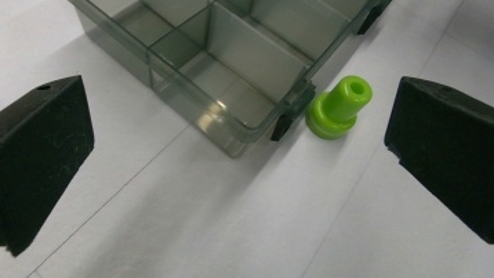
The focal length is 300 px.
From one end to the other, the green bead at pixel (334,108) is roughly 0.039 m.
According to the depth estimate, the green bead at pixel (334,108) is 0.162 m from the camera.
